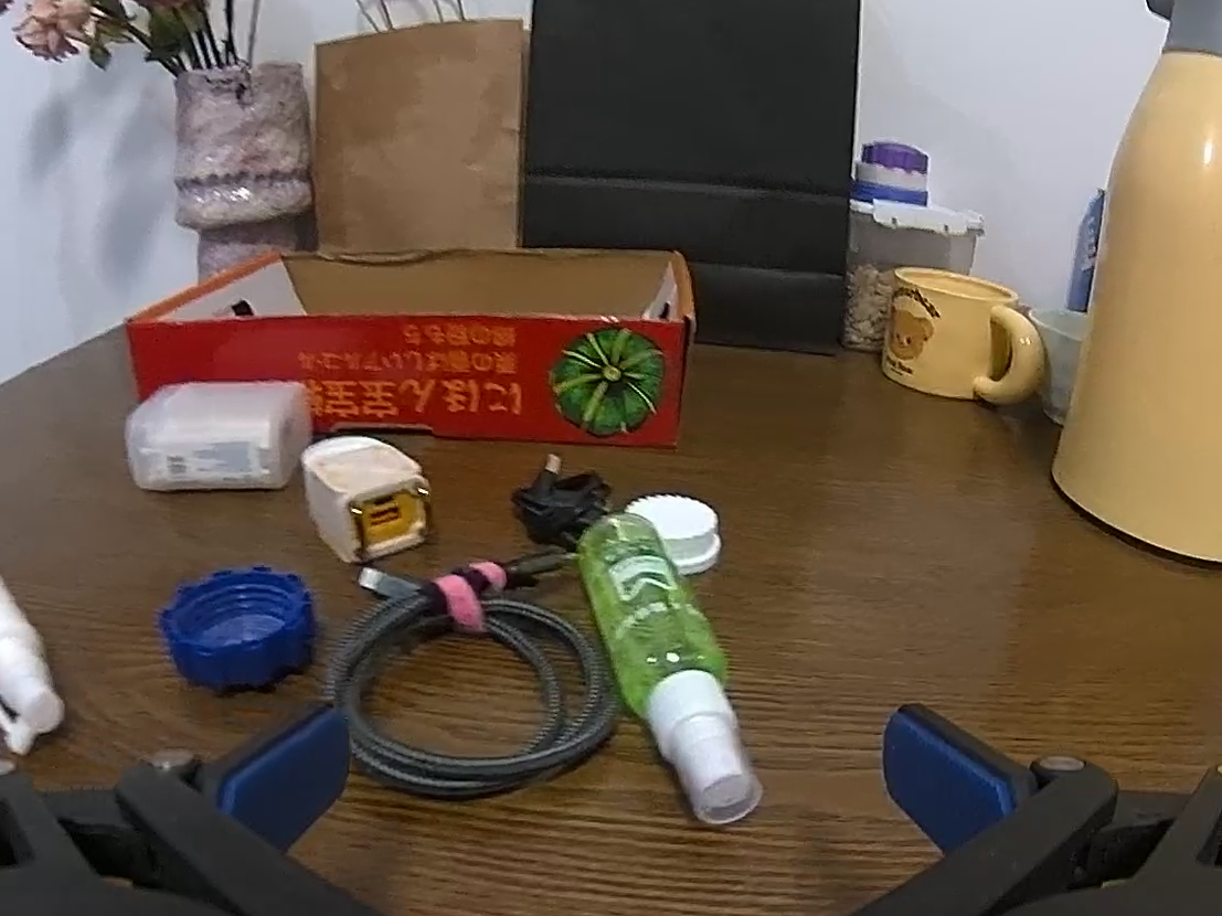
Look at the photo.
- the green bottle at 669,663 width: 3 centimetres
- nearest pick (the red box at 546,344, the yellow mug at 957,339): the red box
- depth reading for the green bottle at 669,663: 23 centimetres
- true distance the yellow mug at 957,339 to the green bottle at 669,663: 40 centimetres
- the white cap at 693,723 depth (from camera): 21 centimetres
